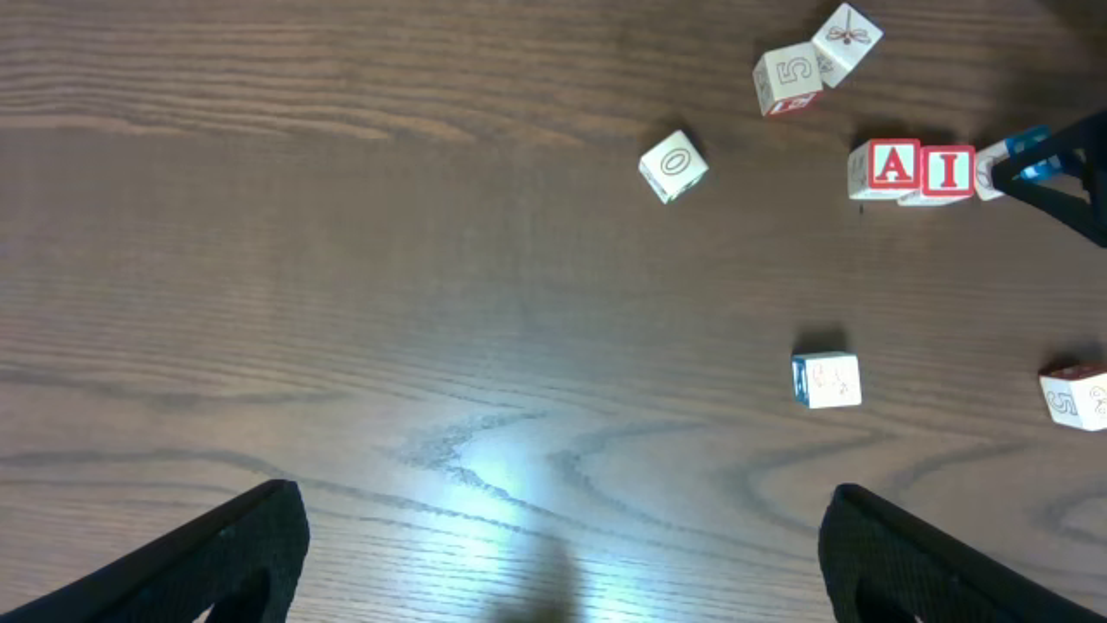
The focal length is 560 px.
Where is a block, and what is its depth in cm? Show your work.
Position in the image: (675, 166)
Endpoints: (650, 183), (695, 150)
Apparent size = sqrt((695 - 650)^2 + (183 - 150)^2) = 56 px
Physical size ≈ 3.3 cm
Depth = focal length * physical size / apparent size = 560 * 3.3 / 56 = 33.0 cm
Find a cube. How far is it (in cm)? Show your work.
Position in the image: (824, 371)
Endpoints: (824, 354), (829, 407)
Apparent size = sqrt((829 - 824)^2 + (407 - 354)^2) = 53 px
Physical size ≈ 3.2 cm
Depth = focal length * physical size / apparent size = 560 * 3.2 / 53 = 33.8 cm
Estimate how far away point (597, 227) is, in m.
0.378
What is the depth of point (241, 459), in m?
0.405
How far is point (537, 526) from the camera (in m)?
0.384
